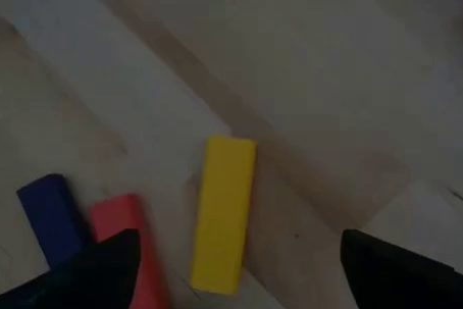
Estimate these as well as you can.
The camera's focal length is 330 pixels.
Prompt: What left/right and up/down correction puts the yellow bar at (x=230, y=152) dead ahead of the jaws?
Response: Left: 2 millimeters, up: 14 millimeters.

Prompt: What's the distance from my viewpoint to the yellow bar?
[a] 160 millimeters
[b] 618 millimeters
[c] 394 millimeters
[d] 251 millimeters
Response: [a] 160 millimeters

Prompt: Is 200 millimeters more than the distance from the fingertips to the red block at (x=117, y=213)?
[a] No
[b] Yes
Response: [b] Yes

